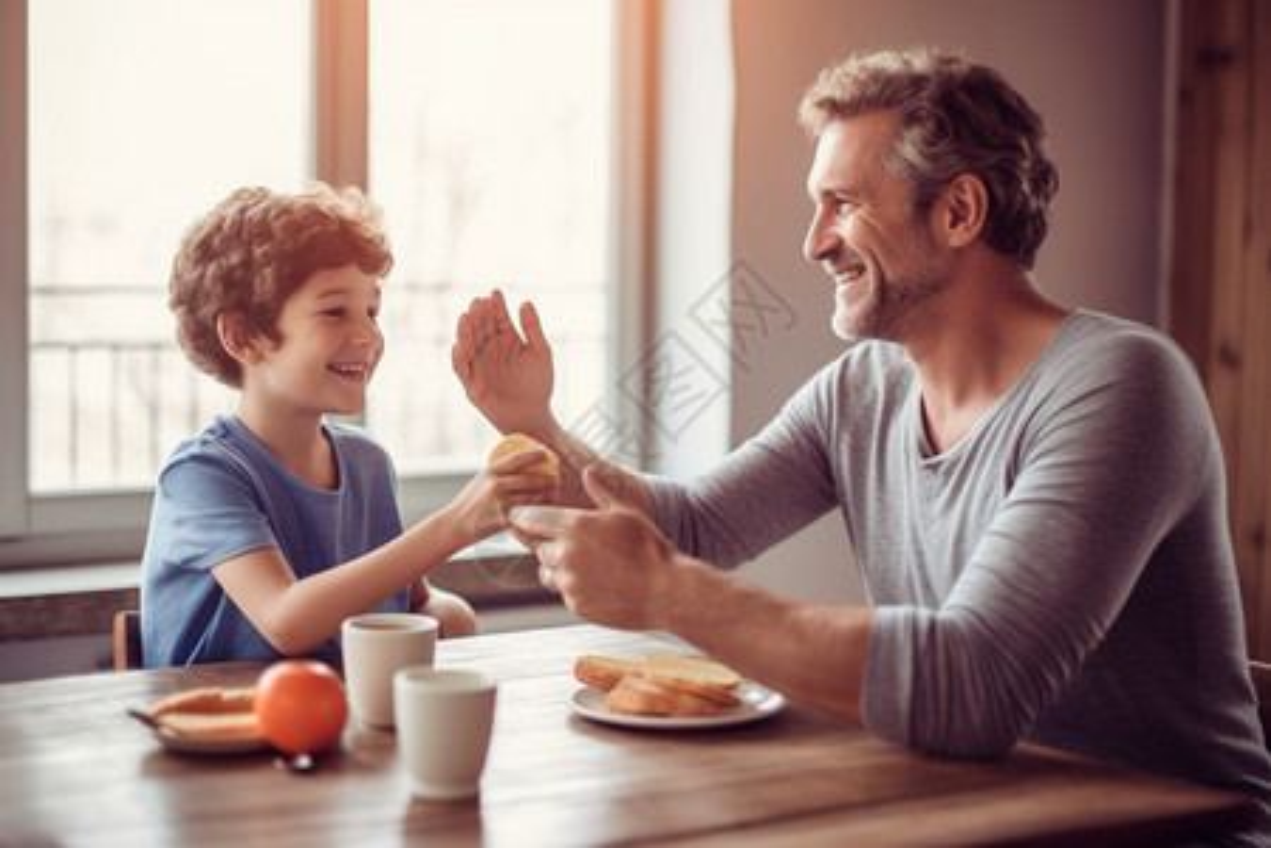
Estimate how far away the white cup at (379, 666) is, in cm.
141.1
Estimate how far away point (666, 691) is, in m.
1.451
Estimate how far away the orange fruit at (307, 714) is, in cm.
128.7
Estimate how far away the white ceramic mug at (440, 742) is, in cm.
118.9
